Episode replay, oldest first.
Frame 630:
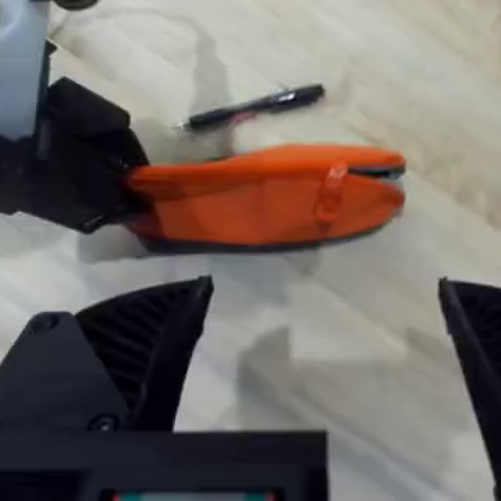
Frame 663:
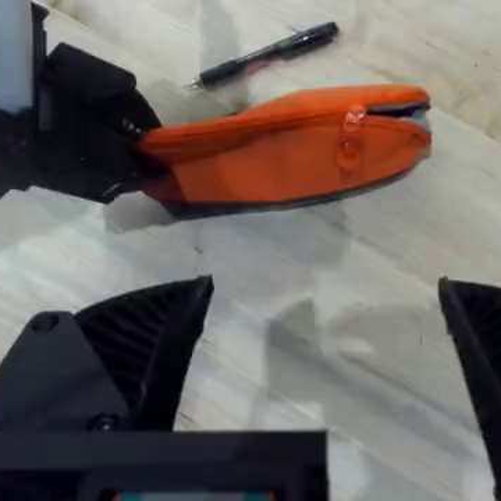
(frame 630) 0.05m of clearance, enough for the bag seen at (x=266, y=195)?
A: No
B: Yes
A
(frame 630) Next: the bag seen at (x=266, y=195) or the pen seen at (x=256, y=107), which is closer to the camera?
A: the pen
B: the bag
B
